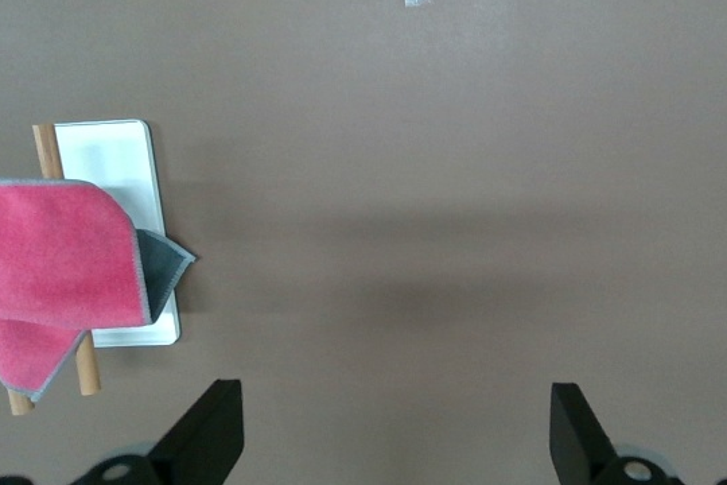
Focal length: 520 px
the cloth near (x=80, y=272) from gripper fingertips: 15.6 inches.
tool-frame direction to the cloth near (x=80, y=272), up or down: Down.
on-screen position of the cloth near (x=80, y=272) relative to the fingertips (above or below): Above.
